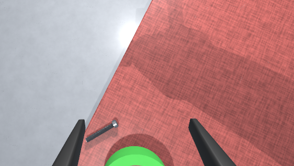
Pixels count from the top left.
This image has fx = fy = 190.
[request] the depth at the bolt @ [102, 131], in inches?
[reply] 11.3
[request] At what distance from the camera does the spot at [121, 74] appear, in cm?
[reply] 31.0
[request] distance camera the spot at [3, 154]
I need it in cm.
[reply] 88.9
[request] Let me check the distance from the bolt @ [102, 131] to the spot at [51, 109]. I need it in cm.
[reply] 78.7
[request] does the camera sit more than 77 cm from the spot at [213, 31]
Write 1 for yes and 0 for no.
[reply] 0
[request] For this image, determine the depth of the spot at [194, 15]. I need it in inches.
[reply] 13.2
